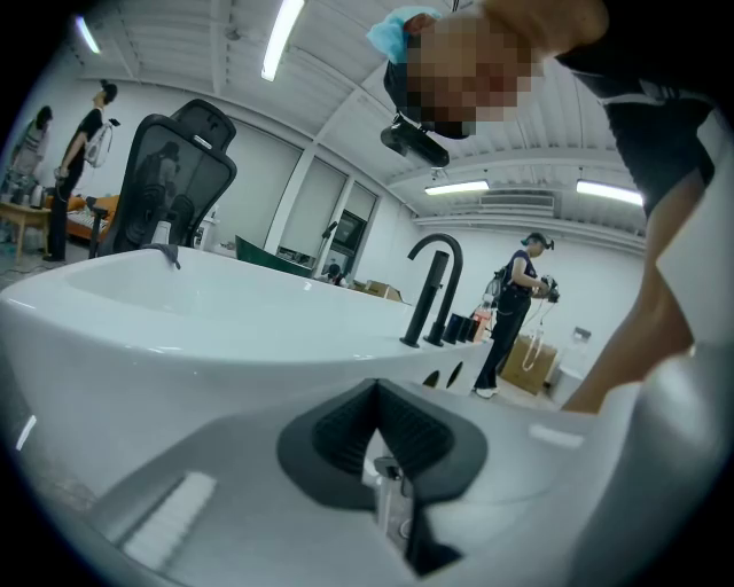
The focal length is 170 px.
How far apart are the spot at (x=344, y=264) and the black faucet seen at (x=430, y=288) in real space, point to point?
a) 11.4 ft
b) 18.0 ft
a) 11.4 ft
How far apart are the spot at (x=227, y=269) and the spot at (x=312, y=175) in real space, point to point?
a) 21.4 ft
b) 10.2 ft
b) 10.2 ft
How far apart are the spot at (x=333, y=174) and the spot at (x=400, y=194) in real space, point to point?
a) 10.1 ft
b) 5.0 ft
b) 5.0 ft
